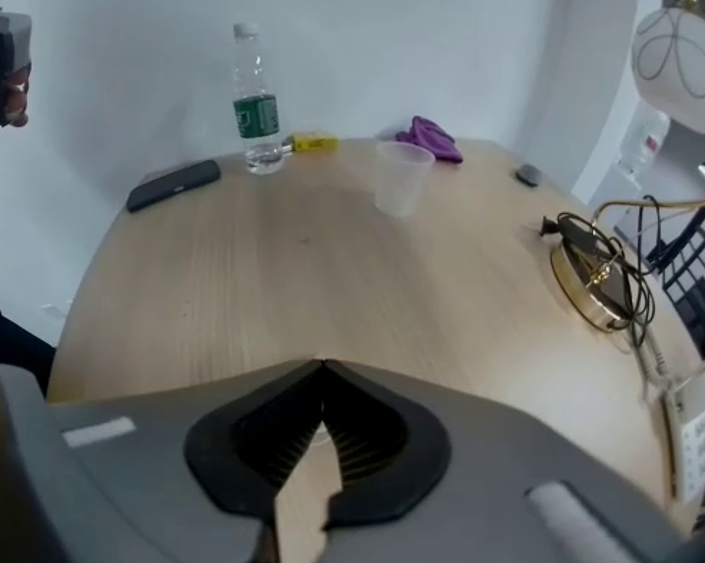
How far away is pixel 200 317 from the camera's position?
16.2cm

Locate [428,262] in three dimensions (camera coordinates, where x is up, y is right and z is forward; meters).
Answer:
(0.020, 0.081, 0.226)

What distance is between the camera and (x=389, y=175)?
9.16 inches

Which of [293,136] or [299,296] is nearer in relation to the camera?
[299,296]

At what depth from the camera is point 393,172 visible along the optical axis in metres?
0.227

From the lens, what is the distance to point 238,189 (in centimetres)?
28.4

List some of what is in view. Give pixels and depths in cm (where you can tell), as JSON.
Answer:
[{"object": "cup", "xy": [405, 179], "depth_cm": 23.0}, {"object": "water bottle", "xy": [256, 112]}]

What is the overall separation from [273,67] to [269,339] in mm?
466

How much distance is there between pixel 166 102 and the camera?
0.760 feet

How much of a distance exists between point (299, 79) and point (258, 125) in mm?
185

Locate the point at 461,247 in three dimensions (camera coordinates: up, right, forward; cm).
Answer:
(3.8, 13.0, 24.5)

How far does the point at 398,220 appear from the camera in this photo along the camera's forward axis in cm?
26.4

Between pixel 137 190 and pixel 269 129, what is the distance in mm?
266

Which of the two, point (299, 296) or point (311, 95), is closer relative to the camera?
point (299, 296)

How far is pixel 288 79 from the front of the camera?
30.1 cm

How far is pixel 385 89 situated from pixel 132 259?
575 millimetres

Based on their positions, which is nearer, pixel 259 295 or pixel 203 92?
pixel 259 295

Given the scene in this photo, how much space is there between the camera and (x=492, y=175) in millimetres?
393
